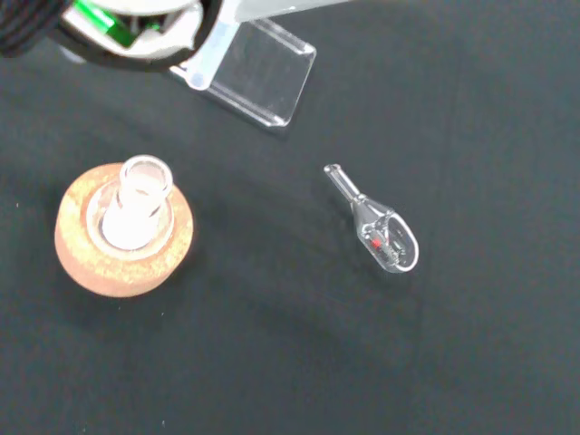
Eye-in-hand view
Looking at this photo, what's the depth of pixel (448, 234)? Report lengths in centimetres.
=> 50.0 cm.
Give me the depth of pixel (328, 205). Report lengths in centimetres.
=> Depth: 45.2 cm.
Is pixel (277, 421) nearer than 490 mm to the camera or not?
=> yes
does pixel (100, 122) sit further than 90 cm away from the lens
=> no
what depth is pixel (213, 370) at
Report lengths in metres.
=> Around 0.359 m.
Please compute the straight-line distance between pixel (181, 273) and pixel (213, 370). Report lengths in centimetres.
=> I'd say 6.7 cm.
